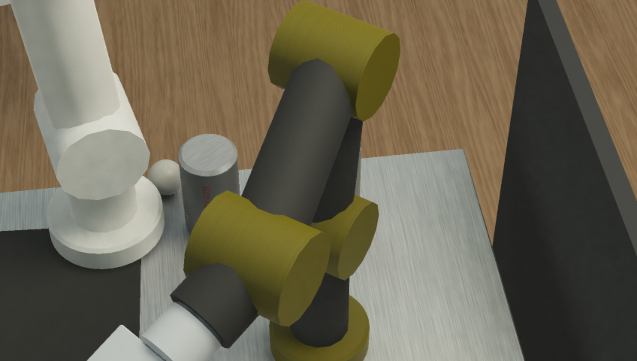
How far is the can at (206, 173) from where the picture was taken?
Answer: 1.46 metres
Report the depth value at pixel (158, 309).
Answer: 1.48 metres
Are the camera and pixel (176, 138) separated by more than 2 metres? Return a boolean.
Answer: True
